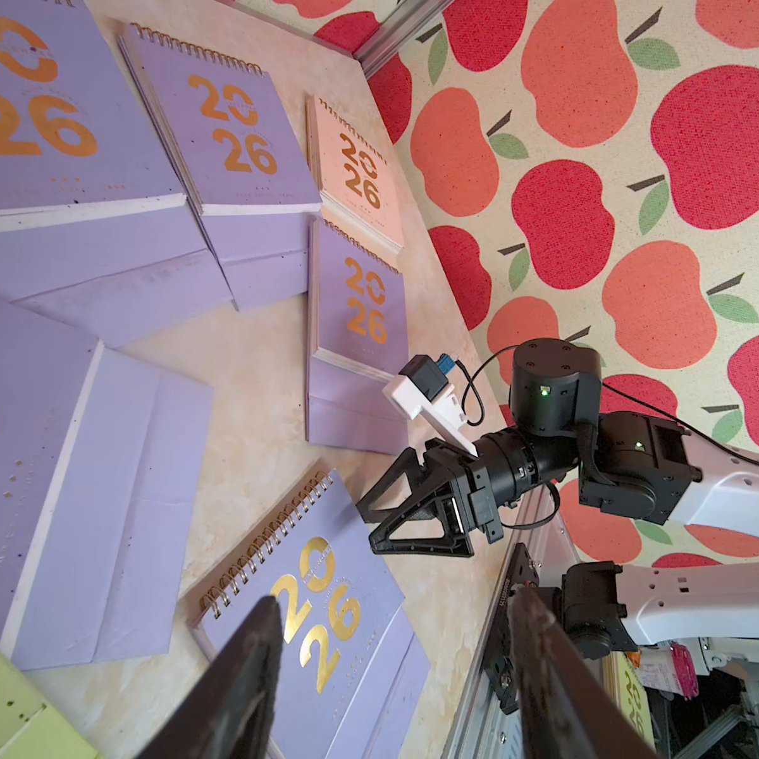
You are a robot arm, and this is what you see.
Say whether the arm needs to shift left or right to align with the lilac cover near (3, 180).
left

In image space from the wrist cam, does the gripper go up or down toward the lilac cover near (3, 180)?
up

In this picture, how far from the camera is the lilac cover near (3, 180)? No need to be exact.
about 23cm

